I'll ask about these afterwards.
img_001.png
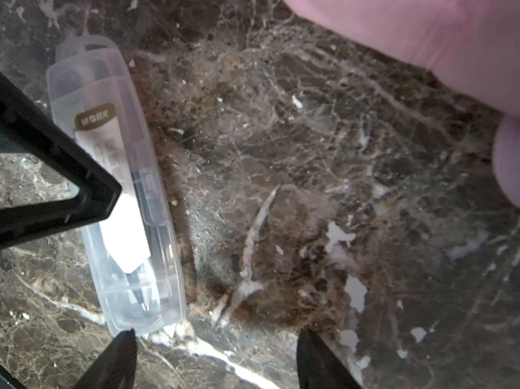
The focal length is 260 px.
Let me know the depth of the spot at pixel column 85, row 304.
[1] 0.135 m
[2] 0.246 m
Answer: 1
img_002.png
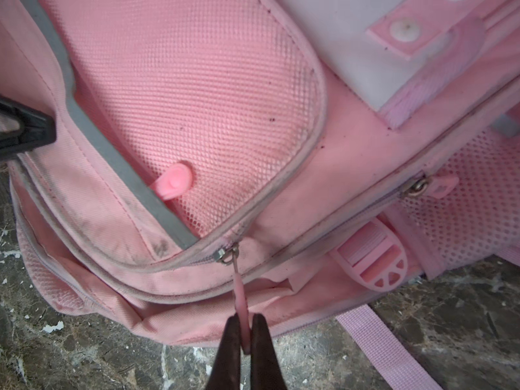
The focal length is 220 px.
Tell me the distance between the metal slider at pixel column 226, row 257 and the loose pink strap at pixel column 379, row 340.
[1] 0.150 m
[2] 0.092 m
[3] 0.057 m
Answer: 1
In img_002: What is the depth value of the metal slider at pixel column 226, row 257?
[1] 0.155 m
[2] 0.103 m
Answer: 2
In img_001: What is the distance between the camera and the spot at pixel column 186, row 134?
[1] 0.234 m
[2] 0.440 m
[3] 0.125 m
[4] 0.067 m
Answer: 3
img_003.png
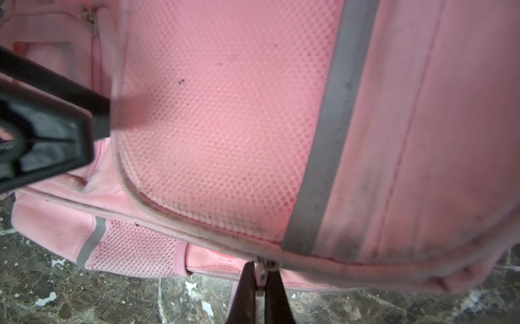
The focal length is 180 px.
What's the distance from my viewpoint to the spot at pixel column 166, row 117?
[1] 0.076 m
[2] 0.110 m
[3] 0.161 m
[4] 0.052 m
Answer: 1
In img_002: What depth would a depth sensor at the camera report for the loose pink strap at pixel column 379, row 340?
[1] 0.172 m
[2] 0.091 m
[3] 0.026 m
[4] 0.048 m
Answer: 1
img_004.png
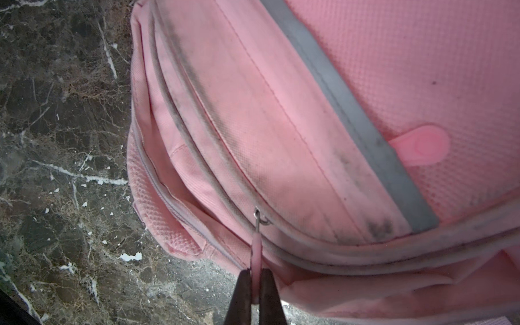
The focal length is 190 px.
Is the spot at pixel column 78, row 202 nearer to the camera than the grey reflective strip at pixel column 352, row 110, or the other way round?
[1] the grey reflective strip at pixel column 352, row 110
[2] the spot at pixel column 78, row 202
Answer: 1
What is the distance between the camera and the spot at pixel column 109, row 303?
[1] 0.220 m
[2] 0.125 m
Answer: 1
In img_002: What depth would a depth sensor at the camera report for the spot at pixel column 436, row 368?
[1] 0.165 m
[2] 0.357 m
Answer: 1
